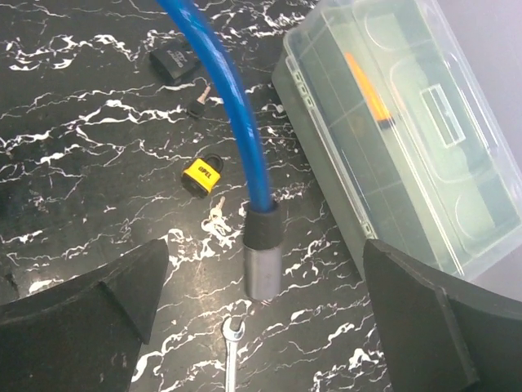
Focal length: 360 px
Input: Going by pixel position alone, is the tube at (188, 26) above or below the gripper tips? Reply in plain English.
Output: In the image, the tube at (188, 26) is above the gripper tips.
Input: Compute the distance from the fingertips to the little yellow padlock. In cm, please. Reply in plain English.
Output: I estimate 38.5 cm.
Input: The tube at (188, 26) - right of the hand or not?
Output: no
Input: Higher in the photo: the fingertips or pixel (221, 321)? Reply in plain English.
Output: In the photo, the fingertips appear higher than pixel (221, 321).
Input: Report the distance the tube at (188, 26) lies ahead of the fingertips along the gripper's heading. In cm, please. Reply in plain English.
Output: 7.4 cm more.
